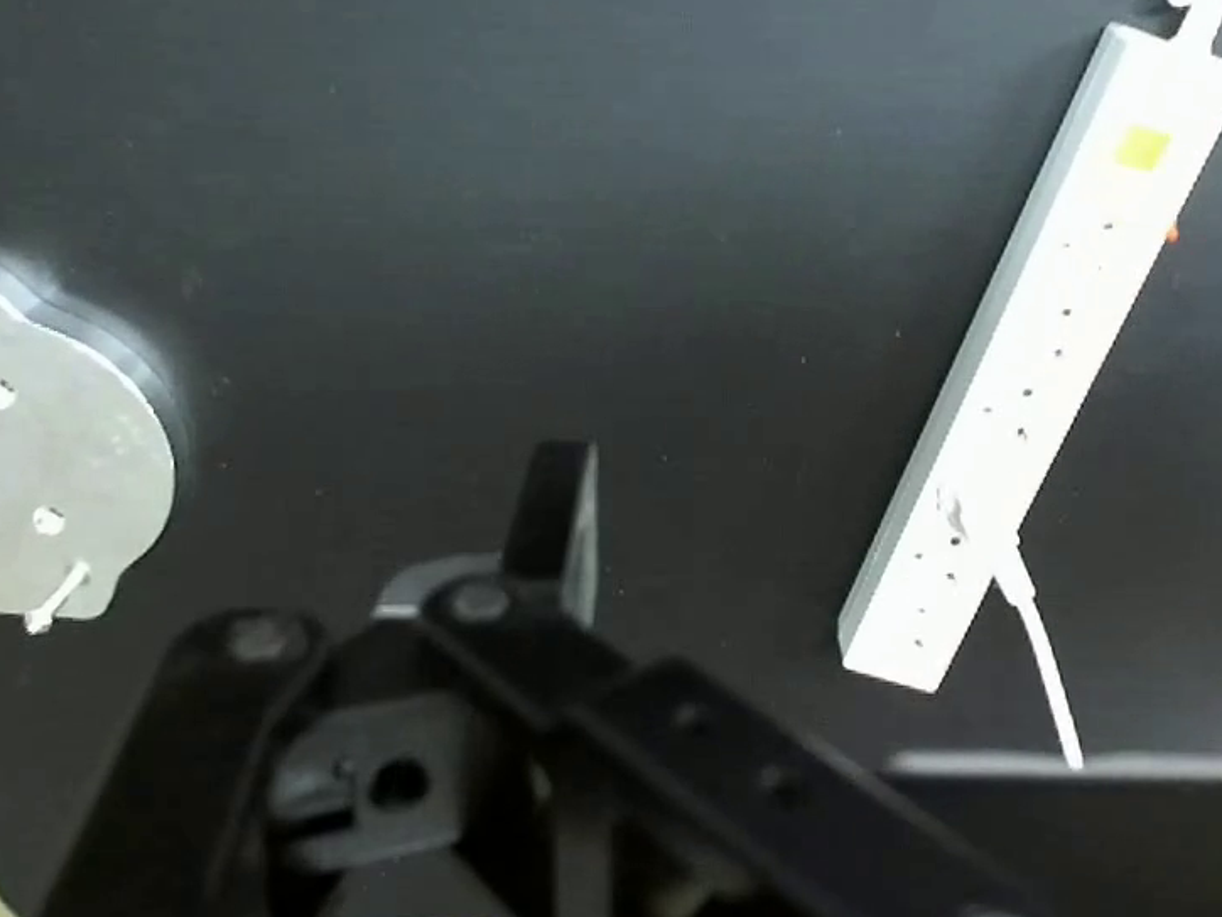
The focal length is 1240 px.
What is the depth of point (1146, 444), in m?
0.603
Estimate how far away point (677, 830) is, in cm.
8.4
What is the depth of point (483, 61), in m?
0.533
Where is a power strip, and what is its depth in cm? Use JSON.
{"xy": [1162, 90], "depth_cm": 50.1}
